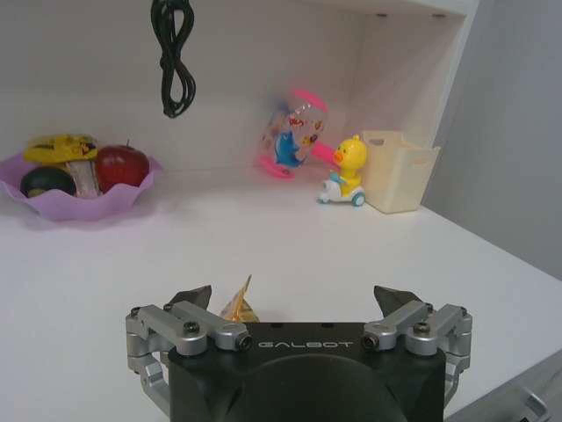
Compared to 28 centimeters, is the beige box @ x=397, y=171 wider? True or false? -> false
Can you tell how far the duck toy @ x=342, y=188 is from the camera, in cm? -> That's 61.7 centimeters.
